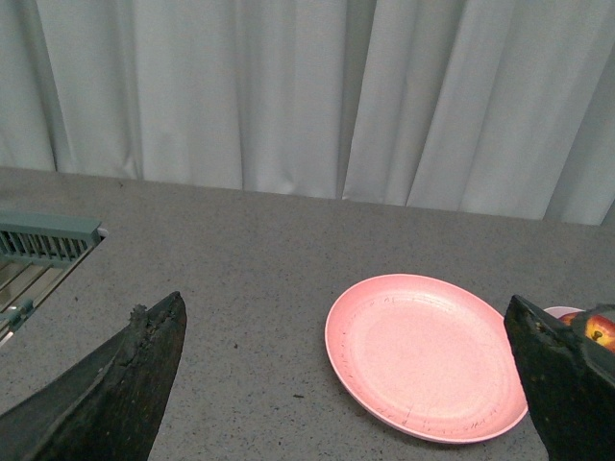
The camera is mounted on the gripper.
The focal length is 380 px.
Which is further off, point column 256, row 287 or the plate at column 423, row 356?
=> point column 256, row 287
what is distance between the grey slotted rack at column 38, row 241 and the plate at column 423, row 356
Report lengths in mm. Leave out the unit.
=> 643
Report the point-to-point distance between point column 560, row 62 and the apple at column 596, row 329. Report lengths in mm. Leave out the unit.
=> 423
